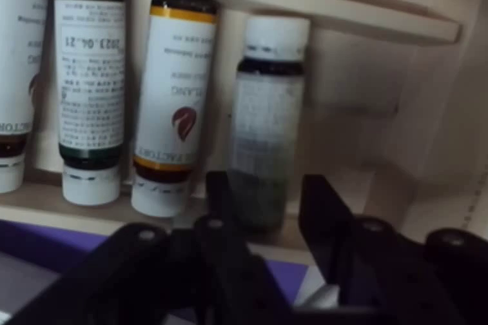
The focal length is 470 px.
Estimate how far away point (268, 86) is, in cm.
16.0
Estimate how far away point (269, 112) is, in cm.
16.1
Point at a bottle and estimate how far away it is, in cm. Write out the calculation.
Position in the image: (267, 104)
Edge pixels: (231, 119), (299, 127)
Span in pixels = √((299 - 231)² + (127 - 119)²) = 68 px
True span ≈ 2.4 cm
Depth = focal length · true span / span in pixels = 470 · 2.4 / 68 = 16.6 cm
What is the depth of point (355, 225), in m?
0.128
